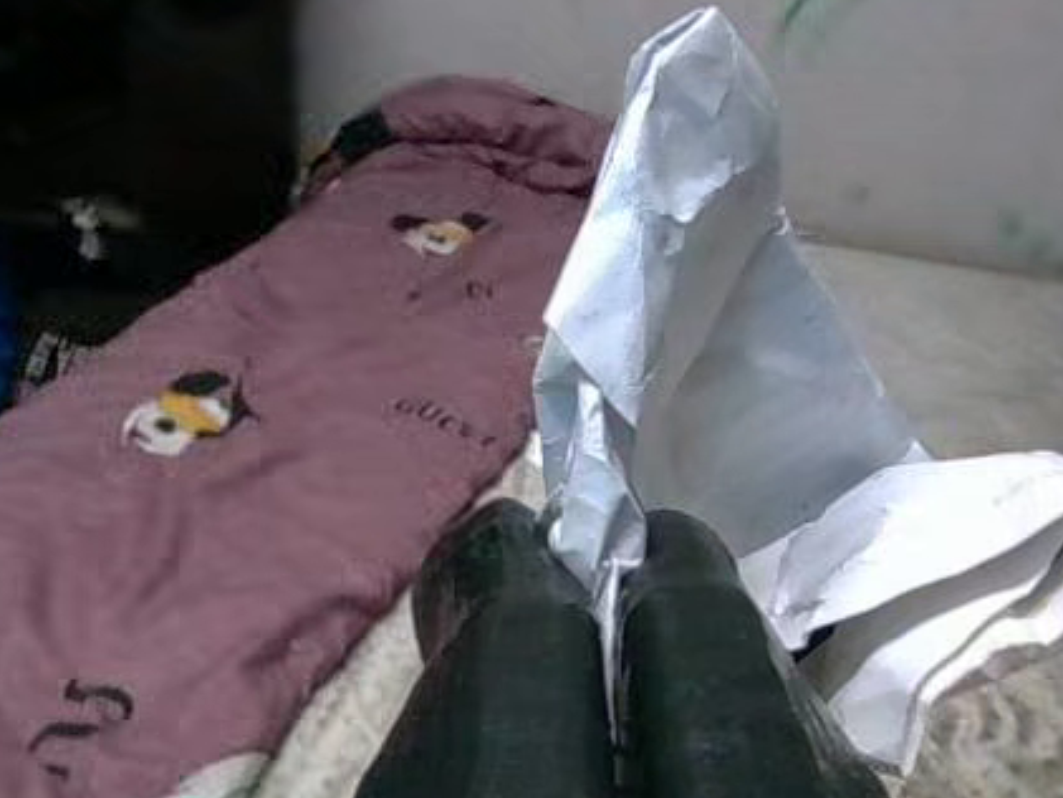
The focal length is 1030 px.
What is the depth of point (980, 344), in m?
1.074
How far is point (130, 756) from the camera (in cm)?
55.5
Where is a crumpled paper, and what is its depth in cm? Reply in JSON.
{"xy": [730, 415], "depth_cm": 13.1}
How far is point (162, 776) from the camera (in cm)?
54.5
